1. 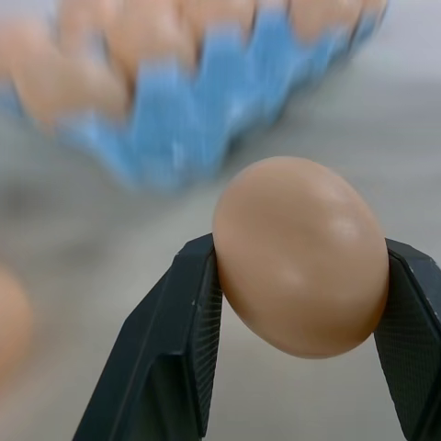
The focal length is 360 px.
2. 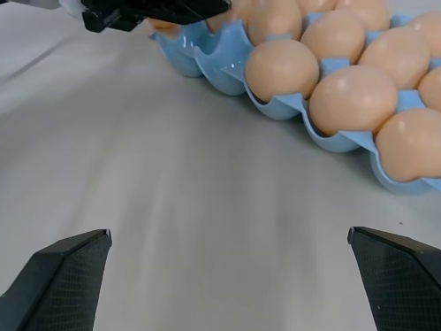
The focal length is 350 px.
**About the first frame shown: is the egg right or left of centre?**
right

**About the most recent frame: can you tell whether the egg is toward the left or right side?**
right

